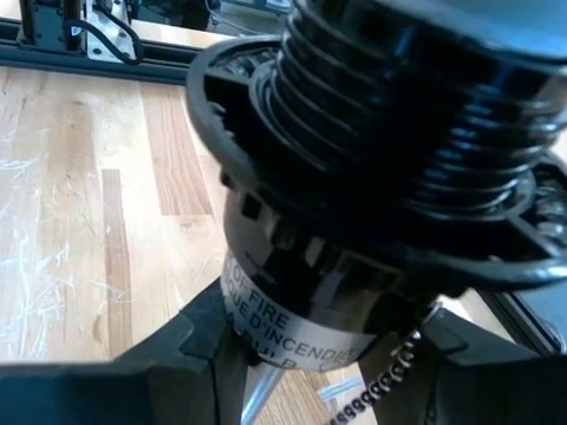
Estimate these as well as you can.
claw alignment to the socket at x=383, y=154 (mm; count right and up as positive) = 6, 46
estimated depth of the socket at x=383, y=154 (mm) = 51
